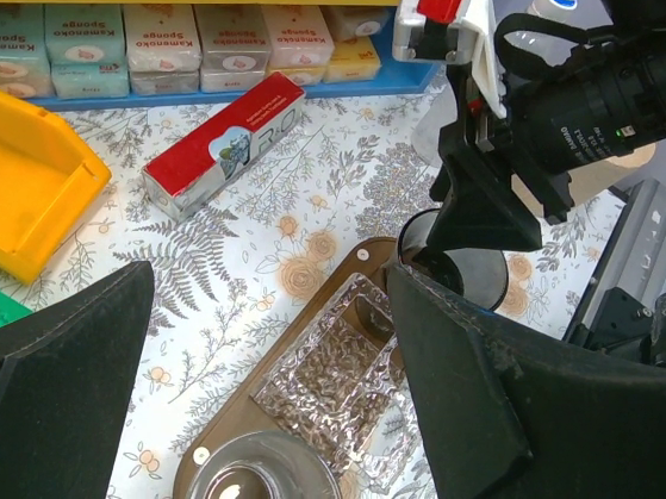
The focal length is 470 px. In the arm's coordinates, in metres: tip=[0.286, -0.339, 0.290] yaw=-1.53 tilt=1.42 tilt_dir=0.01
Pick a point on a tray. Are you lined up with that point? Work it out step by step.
Tray: at (0, 174)
Spot straight below the gripper: (202, 407)
Offset right in the image ≈ -0.202 m
Offset up in the image ≈ 0.191 m
Image right, in the arm's axes = (cos(yaw), sin(yaw)) = (cos(-1.53), sin(-1.53)) = (0.041, -0.999)
Image up, in the arm's axes = (-sin(yaw), cos(yaw)) = (0.999, 0.041)
Move = offset right · image right + offset up · image up = -0.202 · (0.041, -0.999) + 0.191 · (0.999, 0.041) = (0.183, 0.210) m
Goal = tip + move = (0.286, -0.339) + (0.183, 0.210) = (0.469, -0.129) m
Distance to move = √(0.183² + 0.210²) = 0.279 m
Lined up (within 0.02 m)? 0.279 ≥ 0.02, so no
